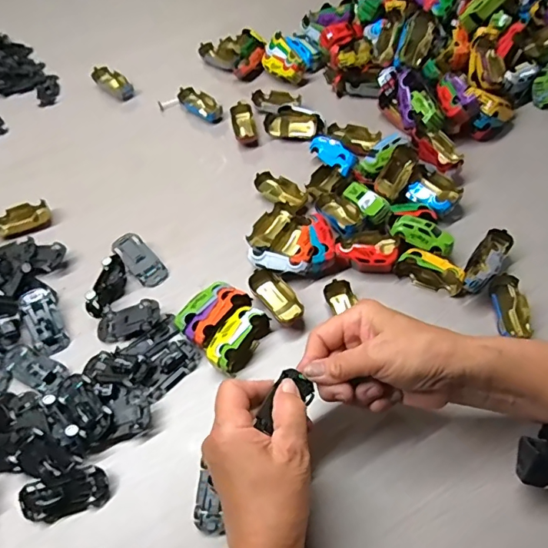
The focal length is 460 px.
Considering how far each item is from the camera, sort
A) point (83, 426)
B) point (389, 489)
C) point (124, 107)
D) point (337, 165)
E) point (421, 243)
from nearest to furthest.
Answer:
point (389, 489) < point (83, 426) < point (421, 243) < point (337, 165) < point (124, 107)

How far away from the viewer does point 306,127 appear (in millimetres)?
608

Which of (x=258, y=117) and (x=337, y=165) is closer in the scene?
(x=337, y=165)

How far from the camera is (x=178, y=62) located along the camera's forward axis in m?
0.720

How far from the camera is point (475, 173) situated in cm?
53.2

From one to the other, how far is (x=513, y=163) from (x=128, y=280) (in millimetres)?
460

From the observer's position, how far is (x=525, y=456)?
1.034ft

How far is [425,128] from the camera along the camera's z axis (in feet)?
1.760

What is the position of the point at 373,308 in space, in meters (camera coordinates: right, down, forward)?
(0.076, 0.027, 0.342)

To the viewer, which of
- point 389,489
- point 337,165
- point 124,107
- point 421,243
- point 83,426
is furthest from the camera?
point 124,107

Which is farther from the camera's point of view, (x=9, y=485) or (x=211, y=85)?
(x=211, y=85)

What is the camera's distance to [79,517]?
0.374 m

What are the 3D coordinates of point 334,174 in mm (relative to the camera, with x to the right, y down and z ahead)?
(74, -115, 556)

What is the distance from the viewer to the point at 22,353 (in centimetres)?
45.8

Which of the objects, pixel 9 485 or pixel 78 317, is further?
pixel 78 317

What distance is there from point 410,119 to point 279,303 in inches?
11.42

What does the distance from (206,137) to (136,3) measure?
37.0 centimetres

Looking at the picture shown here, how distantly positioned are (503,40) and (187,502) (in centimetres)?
62.5

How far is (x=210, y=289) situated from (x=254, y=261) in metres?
0.053

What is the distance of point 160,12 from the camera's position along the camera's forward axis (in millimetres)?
821

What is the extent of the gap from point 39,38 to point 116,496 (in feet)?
2.344

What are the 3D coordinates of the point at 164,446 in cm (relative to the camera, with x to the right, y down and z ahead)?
(-9.3, 15.1, 40.2)

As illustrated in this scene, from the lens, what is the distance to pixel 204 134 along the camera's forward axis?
0.631 m
